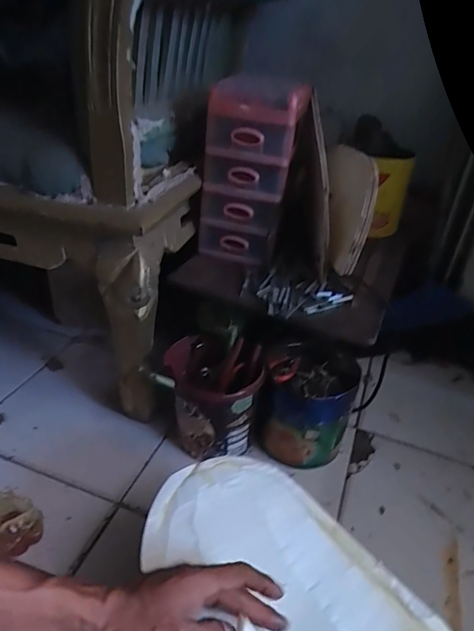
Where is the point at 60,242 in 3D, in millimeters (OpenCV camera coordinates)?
(-238, -98, 609)

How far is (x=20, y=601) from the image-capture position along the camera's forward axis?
31.8cm

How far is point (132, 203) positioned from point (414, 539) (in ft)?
2.00

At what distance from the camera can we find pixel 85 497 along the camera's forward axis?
2.157ft

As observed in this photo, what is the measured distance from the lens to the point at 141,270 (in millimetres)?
594

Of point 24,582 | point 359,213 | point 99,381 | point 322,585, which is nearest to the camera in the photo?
point 24,582

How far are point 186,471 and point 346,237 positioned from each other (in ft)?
1.28

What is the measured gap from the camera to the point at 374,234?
2.979 feet

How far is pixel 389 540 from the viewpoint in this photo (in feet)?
2.10

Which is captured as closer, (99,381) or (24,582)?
(24,582)

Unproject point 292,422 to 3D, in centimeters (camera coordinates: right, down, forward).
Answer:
(8.2, 15.9, 66.9)

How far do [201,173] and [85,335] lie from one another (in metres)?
0.45

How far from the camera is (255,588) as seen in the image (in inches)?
15.62

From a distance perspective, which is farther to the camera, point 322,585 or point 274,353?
point 274,353

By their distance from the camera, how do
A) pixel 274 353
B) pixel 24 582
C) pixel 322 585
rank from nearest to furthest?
pixel 24 582, pixel 322 585, pixel 274 353

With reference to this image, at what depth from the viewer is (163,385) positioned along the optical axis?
717mm

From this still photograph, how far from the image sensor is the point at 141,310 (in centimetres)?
63.5

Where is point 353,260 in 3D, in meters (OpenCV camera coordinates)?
(0.168, -0.079, 0.654)

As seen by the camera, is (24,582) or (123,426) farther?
(123,426)

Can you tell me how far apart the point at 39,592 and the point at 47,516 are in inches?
13.12

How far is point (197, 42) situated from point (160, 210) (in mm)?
383

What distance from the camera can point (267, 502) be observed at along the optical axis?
1.687ft

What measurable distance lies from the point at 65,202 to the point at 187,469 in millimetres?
376
